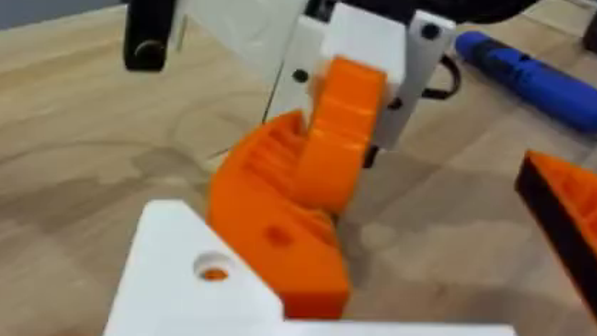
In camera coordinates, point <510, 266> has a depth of 36.0 centimeters.
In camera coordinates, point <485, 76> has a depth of 57.3 centimeters.
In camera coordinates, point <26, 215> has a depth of 32.9 centimeters.
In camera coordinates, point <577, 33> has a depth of 70.0 centimeters.
